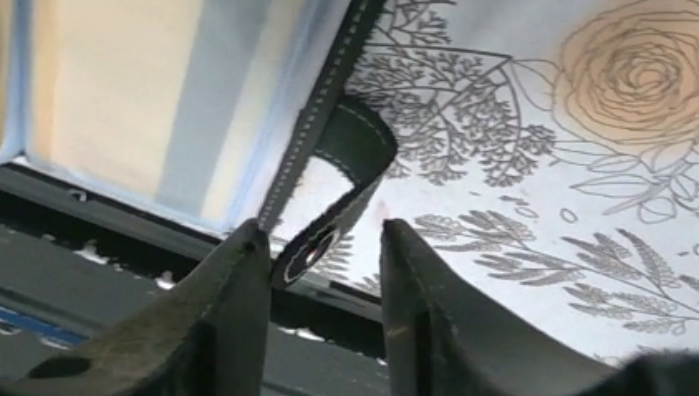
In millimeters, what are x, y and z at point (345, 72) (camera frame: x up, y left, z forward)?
(28, 1, 157)

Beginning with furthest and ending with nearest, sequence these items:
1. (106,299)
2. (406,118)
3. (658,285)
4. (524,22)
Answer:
1. (106,299)
2. (658,285)
3. (406,118)
4. (524,22)

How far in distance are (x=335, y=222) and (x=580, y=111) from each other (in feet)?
0.21

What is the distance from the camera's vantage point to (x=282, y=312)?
24.4cm

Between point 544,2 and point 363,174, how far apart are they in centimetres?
6.2

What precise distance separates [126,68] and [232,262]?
0.217 ft

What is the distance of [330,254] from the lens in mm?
212

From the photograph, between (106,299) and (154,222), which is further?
(106,299)

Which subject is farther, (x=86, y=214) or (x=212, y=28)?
(x=86, y=214)

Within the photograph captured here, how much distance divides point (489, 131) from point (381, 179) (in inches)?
1.18

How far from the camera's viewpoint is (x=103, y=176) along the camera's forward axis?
0.19 meters

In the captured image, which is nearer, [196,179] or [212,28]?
[212,28]

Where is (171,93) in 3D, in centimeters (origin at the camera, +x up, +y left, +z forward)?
(2.4, 4.1, 16.2)

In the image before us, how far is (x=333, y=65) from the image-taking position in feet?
0.50

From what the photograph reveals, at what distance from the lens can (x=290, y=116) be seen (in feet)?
0.53

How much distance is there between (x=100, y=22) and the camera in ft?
0.49

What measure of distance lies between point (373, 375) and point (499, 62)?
14.5cm

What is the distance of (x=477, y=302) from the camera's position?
101mm

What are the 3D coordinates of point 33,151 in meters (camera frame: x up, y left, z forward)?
(0.013, 0.085, 0.190)

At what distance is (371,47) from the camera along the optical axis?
0.15 metres

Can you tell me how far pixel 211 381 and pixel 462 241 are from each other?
0.424 feet

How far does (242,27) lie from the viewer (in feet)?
0.48

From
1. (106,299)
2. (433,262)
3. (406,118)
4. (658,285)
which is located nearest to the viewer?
(433,262)
